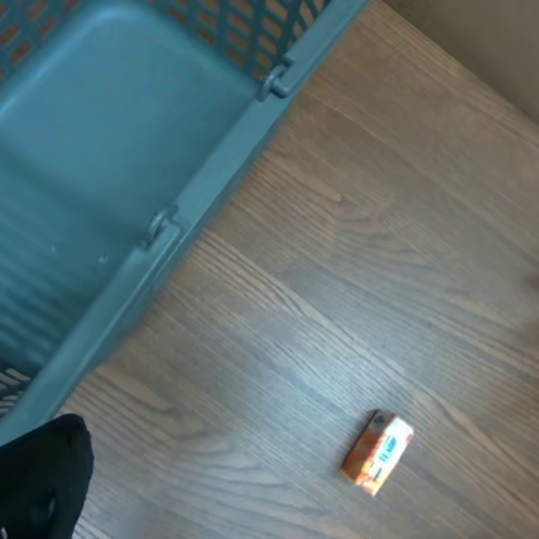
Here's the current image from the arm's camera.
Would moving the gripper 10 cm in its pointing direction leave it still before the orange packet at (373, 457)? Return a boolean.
True
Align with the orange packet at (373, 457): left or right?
Right.
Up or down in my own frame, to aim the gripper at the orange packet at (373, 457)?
Down.
